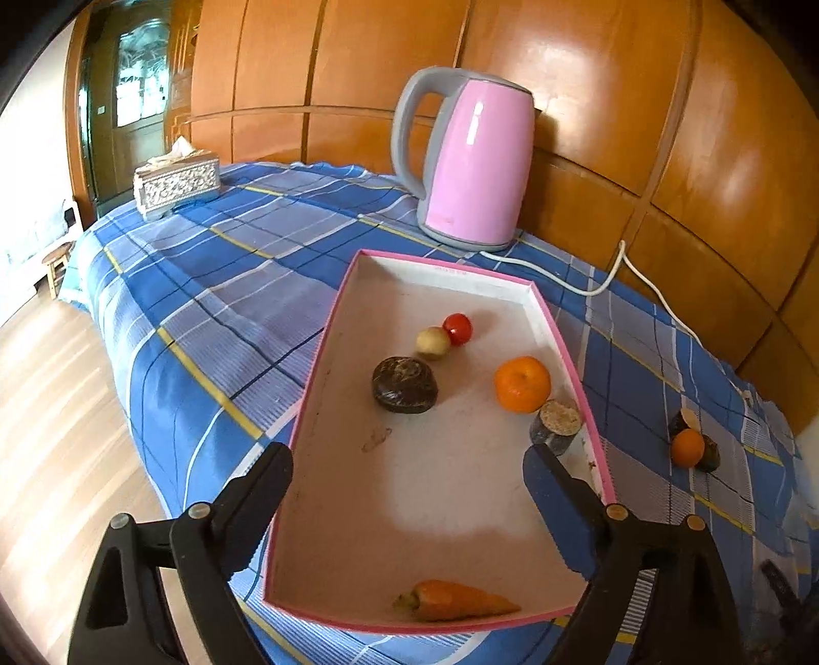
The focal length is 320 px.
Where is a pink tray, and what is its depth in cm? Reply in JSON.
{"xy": [393, 502], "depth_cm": 16.5}
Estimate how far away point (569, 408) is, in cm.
20.3
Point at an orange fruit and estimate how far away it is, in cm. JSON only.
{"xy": [521, 379], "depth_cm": 20.4}
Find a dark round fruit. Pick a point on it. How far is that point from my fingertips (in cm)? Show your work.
Where the fingertips would meet: pixel (406, 438), depth ≈ 13.1 cm
Dark round fruit: pixel (405, 386), depth ≈ 19.6 cm
Ahead = object depth − fingertip depth = 19.6 − 13.1 = 6.5 cm
Right of the fingertips ≈ -0.1 cm
Down from the fingertips ≈ -1.6 cm
Total distance = √(ahead² + right² + down²) = √(6.5² + (-0.1)² + (-1.6)²) = 6.7 cm
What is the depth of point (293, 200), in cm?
47.7
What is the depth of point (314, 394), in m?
0.189
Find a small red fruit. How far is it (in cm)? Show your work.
Pixel: (456, 324)
Opposite edges: (450, 314), (466, 342)
Apparent size = √((466 − 450)² + (342 − 314)²) = 32 px
Actual size ≈ 2.6 cm
Distance from the camera = focal length × actual size / apparent size = 320 × 2.6 / 32 = 26.0 cm
